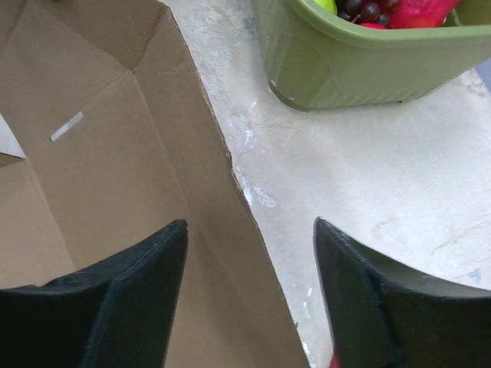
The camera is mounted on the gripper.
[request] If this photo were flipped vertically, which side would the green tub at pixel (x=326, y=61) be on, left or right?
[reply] right
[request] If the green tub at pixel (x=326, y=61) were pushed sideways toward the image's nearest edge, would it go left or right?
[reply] right
